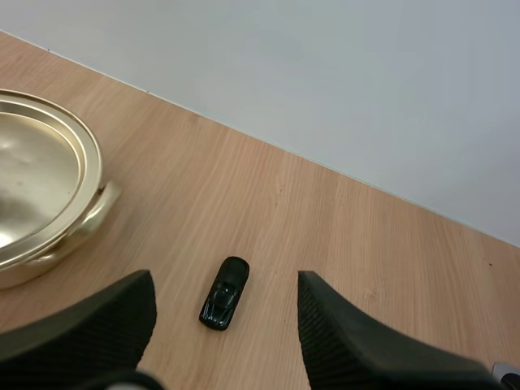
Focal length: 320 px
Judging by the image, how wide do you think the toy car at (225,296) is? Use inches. 1.1
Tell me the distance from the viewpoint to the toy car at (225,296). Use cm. 27.8
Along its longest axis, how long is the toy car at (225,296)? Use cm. 6.8
